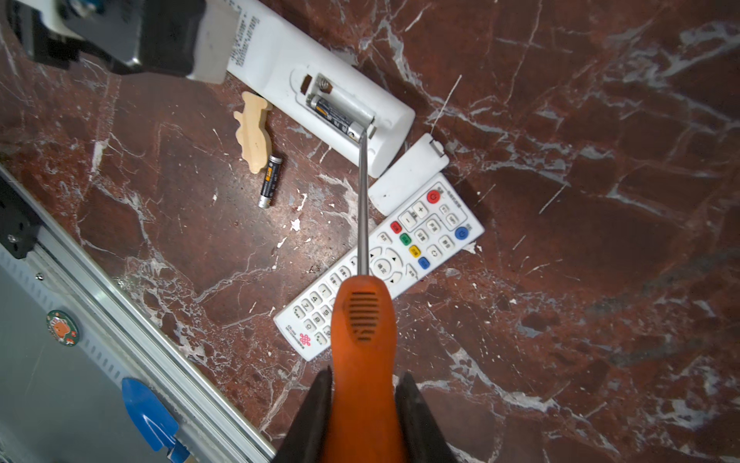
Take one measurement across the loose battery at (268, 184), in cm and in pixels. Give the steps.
True span: about 4.2 cm
Edges: (263, 208), (276, 156)
Span in pixels = sqrt((276 - 263)^2 + (208 - 156)^2) = 54 px
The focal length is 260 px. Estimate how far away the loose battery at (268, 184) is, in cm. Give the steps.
Depth = focal length * true span / span in pixels = 260 * 4.2 / 54 = 20.2 cm
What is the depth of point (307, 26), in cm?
18.7
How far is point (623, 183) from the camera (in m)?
0.164
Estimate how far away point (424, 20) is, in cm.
16.9
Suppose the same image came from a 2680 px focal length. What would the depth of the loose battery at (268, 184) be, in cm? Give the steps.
Depth = focal length * true span / span in pixels = 2680 * 4.2 / 54 = 208.4 cm
